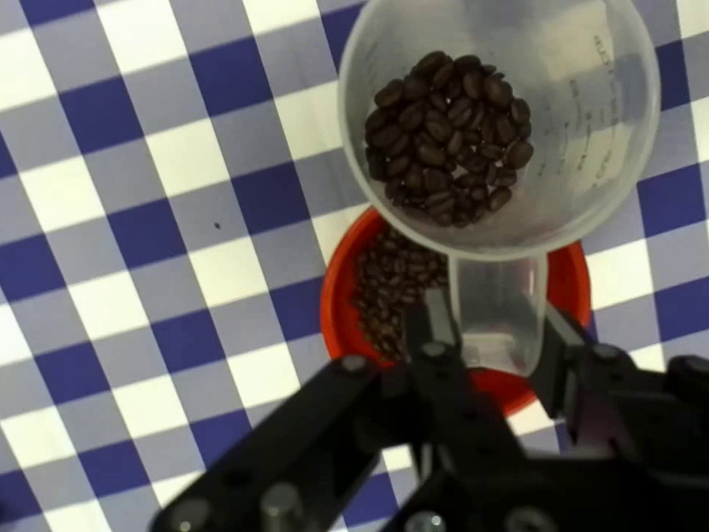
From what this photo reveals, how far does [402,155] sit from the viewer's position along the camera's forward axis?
205 millimetres

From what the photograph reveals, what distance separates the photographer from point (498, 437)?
0.299ft

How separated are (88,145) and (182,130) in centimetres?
6.1

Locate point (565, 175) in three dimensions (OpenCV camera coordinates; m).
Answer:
(0.068, -0.029, 0.171)

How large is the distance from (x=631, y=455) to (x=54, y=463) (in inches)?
16.96

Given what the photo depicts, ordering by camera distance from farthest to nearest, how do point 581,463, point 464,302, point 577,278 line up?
point 577,278 > point 464,302 > point 581,463

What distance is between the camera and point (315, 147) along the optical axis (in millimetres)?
354

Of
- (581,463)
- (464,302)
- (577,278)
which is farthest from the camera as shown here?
(577,278)

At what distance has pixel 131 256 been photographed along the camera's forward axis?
37.2 cm

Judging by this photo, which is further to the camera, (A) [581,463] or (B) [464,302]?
(B) [464,302]

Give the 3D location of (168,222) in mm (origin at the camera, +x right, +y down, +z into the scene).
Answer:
(-122, -29, 366)

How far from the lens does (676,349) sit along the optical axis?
14.93 inches

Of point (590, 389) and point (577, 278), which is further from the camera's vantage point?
point (577, 278)

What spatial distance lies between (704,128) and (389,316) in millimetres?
242

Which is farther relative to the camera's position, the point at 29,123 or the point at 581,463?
the point at 29,123

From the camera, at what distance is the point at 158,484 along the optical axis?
1.344 feet

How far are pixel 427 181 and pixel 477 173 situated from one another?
0.020m

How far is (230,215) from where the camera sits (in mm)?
364

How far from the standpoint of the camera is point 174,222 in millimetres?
366

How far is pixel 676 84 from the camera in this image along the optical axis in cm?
34.1

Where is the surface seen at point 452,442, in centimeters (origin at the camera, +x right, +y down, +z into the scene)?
(1.7, 3.0, 9.1)

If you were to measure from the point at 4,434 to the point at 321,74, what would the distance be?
33.9 cm

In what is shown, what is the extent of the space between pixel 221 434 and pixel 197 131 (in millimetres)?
213
